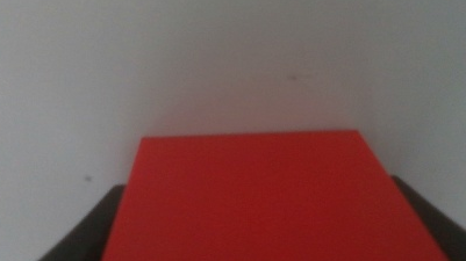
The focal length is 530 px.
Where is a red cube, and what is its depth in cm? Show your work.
Location: (264, 215)
Opposite edges: (117, 215), (415, 215)
Apparent size = 415 − 117 = 298 px
Physical size ≈ 5.4 cm
Depth = focal length × physical size ÷ apparent size = 530 × 5.4 ÷ 298 = 9.6 cm
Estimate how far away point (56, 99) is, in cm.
11.8
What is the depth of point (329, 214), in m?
0.096
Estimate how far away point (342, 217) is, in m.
0.095
